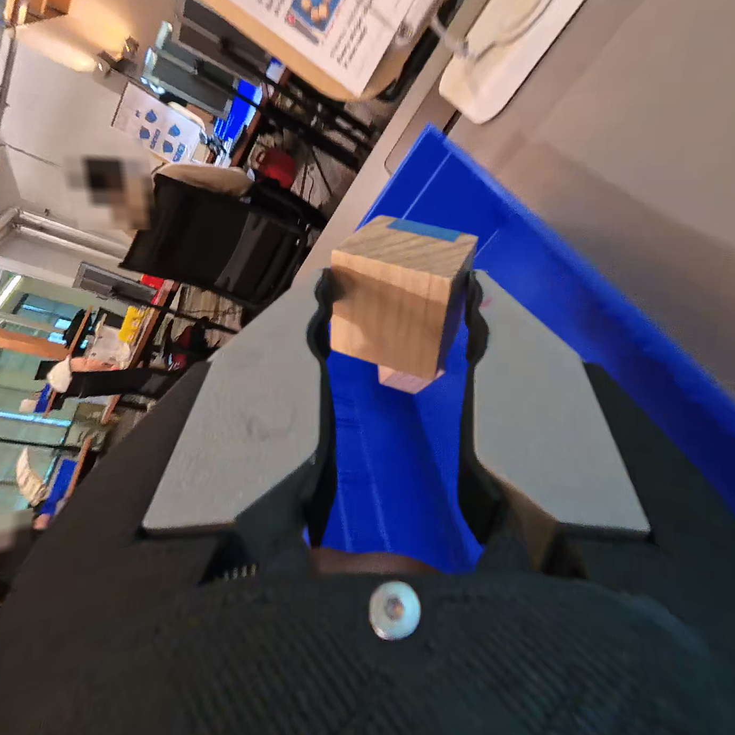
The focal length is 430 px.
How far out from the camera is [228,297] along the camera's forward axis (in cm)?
208.2

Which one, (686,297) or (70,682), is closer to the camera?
(70,682)

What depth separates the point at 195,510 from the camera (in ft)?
0.23

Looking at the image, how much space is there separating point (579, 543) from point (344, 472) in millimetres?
255

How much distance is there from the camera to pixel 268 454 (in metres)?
0.08

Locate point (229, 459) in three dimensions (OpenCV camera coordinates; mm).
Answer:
(-23, 14, 76)

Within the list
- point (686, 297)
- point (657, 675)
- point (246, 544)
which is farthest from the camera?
point (686, 297)

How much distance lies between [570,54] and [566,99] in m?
0.05

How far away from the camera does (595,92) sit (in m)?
0.28

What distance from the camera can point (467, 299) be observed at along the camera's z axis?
120mm

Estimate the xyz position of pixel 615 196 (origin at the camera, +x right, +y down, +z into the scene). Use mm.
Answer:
(162, -113, 254)

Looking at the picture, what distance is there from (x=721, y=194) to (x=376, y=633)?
26.8 cm

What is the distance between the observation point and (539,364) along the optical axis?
0.09 m

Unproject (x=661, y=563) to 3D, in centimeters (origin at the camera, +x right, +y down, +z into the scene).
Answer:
(4.0, 2.6, 5.9)

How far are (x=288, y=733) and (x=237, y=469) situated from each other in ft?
0.12

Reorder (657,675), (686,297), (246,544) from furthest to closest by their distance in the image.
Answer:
(686,297) > (246,544) > (657,675)

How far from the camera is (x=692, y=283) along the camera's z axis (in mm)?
208

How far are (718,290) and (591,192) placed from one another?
4.43 inches

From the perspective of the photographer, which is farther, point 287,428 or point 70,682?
point 287,428

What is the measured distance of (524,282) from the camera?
30.2cm

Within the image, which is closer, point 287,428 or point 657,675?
point 657,675

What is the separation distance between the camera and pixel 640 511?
0.213 ft

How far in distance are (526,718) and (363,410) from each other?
1.027 ft
